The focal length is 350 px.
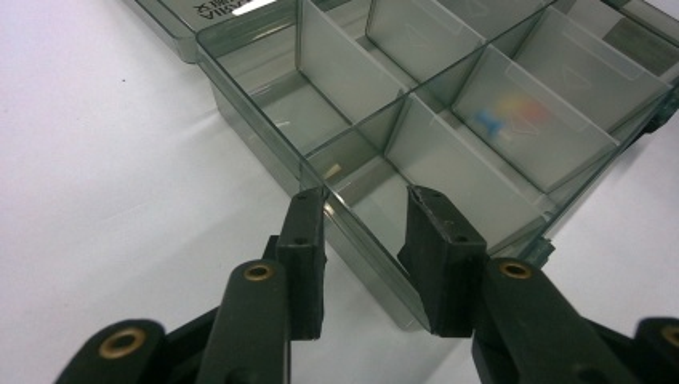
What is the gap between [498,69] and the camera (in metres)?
0.14

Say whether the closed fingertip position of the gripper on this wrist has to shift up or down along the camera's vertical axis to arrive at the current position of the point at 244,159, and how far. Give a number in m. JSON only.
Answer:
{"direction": "up", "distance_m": 0.022}

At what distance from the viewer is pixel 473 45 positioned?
0.15 m

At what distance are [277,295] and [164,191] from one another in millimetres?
105

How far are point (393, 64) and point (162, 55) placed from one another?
11.9 centimetres

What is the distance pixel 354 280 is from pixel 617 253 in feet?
0.39

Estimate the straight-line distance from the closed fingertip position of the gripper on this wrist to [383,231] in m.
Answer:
0.03

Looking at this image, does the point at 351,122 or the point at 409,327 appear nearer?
the point at 409,327

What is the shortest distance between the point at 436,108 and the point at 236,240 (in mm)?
108

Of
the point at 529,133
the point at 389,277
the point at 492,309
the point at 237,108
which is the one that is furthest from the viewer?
the point at 529,133

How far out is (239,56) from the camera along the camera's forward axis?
14.6cm

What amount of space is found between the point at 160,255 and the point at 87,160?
54 millimetres

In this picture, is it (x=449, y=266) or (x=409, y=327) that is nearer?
(x=449, y=266)

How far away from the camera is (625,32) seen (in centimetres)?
18.1

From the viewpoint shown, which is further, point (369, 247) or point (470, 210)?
point (470, 210)

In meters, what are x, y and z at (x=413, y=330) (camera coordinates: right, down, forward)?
(0.028, 0.051, 0.129)

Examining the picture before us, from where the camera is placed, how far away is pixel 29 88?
0.16 meters

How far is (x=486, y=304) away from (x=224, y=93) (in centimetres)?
11.0

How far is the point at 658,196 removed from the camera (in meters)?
0.17

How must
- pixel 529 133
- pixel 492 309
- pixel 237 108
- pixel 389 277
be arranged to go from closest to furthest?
1. pixel 492 309
2. pixel 389 277
3. pixel 237 108
4. pixel 529 133

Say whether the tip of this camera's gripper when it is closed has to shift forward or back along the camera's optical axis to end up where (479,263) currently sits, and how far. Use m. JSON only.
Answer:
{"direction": "back", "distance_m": 0.045}

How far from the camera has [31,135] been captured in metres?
0.14

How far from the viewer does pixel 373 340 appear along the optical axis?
12.6 centimetres

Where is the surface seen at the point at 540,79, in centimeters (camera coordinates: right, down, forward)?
(10.6, -6.0, 18.2)

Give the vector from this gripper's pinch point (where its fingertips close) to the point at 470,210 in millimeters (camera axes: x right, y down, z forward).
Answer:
(38, -1, 13)

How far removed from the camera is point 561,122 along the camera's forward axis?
0.451 ft

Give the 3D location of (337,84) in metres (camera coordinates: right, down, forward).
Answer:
(-0.001, -0.049, 0.158)
